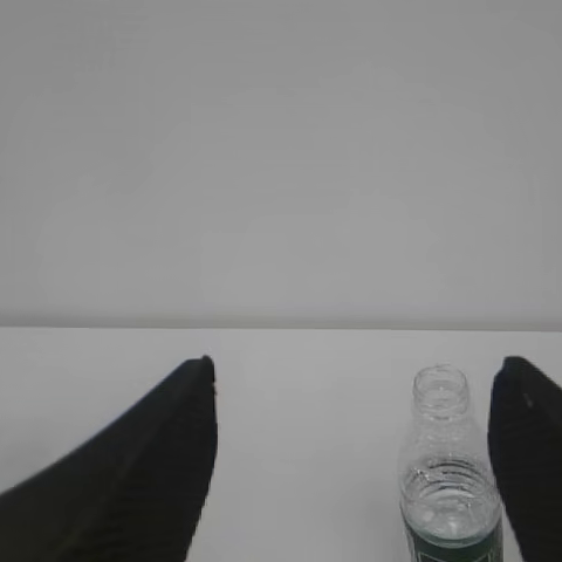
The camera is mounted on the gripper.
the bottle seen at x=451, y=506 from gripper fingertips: 22.5 cm
